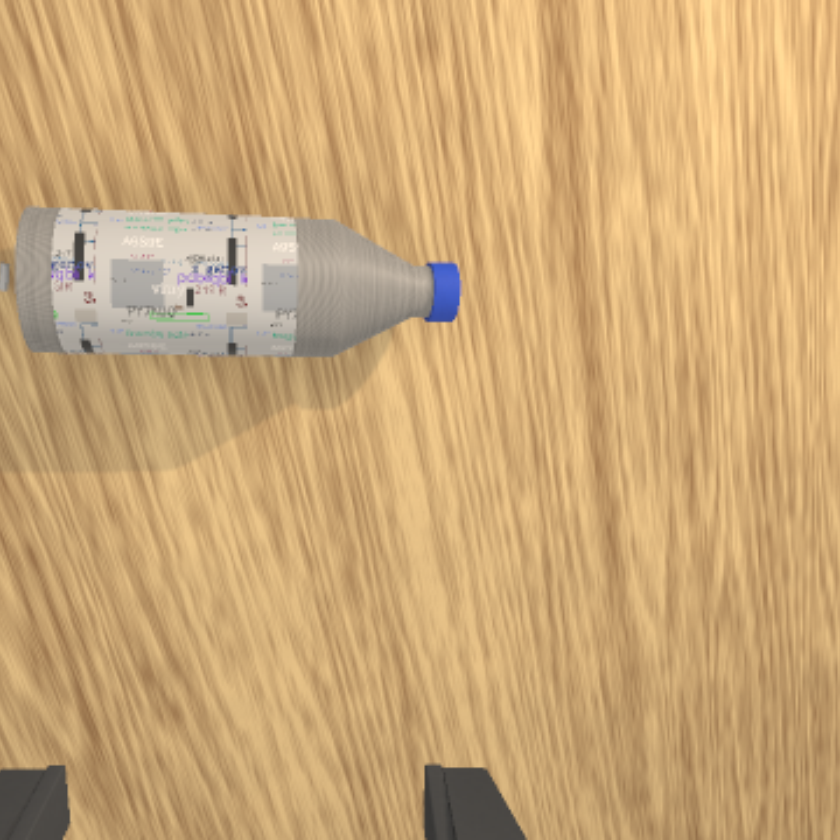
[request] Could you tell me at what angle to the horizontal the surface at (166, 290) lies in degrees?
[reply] 4
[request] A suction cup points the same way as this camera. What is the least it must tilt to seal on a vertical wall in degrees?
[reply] 68
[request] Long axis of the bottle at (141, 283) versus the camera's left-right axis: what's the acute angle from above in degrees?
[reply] 4
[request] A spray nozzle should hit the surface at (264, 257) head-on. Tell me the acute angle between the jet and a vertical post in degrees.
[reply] 32
